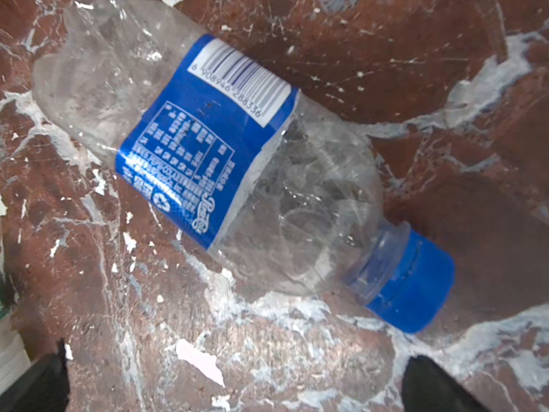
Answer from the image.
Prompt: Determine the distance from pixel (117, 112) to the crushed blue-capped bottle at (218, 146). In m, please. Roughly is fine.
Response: I'd say 0.04 m.

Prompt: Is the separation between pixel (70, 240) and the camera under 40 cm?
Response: Yes

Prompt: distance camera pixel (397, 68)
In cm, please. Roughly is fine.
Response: It's about 15 cm away.

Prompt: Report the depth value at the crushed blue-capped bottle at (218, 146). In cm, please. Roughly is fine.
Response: I'd estimate 12 cm.

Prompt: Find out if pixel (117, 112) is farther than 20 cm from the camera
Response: No

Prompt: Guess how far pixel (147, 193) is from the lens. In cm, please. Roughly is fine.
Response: That's 12 cm.

